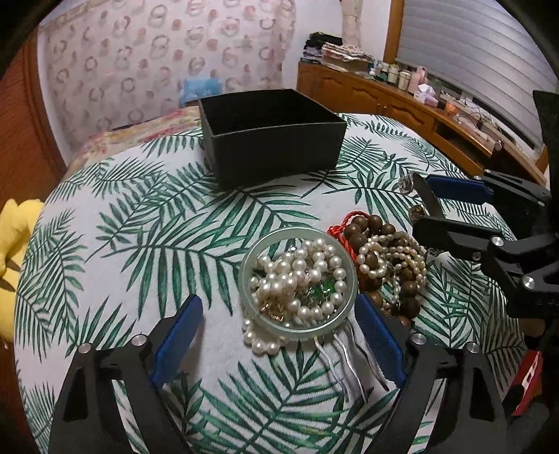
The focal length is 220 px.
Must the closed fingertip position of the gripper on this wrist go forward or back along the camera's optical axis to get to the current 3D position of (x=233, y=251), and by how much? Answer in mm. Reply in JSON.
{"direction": "forward", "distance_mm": 22}

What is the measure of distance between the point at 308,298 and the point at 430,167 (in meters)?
0.296

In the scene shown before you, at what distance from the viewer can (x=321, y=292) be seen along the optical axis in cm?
12.0

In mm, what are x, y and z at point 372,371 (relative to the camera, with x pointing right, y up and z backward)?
(58, -83, -105)

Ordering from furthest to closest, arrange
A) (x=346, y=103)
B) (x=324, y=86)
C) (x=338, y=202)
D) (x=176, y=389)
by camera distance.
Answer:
1. (x=324, y=86)
2. (x=346, y=103)
3. (x=338, y=202)
4. (x=176, y=389)

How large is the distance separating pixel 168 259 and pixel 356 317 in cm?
13.2

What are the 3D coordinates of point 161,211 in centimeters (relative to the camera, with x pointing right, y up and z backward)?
(-10.6, 2.4, -17.2)

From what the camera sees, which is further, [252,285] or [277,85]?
[277,85]

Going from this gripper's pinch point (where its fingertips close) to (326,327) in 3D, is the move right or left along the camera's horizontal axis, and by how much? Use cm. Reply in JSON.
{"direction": "right", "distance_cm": 2.7}

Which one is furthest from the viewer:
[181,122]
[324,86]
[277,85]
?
[277,85]

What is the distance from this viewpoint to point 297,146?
0.181 metres

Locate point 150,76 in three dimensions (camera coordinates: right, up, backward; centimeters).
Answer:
(-109.5, 136.7, -117.8)

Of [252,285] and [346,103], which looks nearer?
[252,285]

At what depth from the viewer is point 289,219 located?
173 millimetres

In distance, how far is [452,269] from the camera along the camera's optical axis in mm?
153

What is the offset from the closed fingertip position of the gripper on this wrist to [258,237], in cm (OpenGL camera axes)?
(-1.6, 3.5, -3.0)

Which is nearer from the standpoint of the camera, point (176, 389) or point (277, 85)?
point (176, 389)

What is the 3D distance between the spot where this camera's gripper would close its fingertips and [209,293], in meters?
0.045

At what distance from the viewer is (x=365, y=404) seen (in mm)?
92

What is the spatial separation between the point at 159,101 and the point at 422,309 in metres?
2.140

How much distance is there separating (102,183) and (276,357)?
0.273 meters

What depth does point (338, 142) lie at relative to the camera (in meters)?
0.193

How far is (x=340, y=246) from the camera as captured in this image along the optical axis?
0.131m

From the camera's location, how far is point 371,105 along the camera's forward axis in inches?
46.56

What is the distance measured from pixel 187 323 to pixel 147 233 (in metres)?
0.102

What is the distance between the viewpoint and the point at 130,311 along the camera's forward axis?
0.116 m

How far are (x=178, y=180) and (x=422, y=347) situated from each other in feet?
0.762
